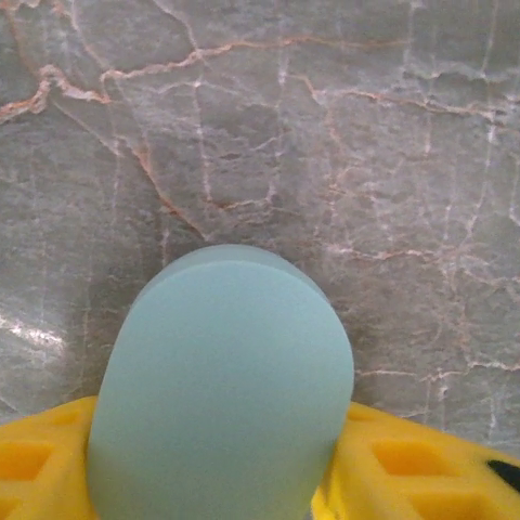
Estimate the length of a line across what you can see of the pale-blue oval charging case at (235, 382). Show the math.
Real span ≈ 4.2 cm
Endpoints: (103, 382), (352, 382)
Span in the image = 352 − 103 = 249 px
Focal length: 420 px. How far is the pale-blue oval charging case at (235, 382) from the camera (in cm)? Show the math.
Distance = focal length × real span / span in the image = 420 × 4.2 / 249 = 7.1 cm
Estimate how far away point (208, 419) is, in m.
0.07
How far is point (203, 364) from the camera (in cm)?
6.9
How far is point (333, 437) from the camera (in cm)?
7.3
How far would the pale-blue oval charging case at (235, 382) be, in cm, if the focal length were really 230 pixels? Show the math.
Distance = focal length × real span / span in the image = 230 × 4.2 / 249 = 3.9 cm
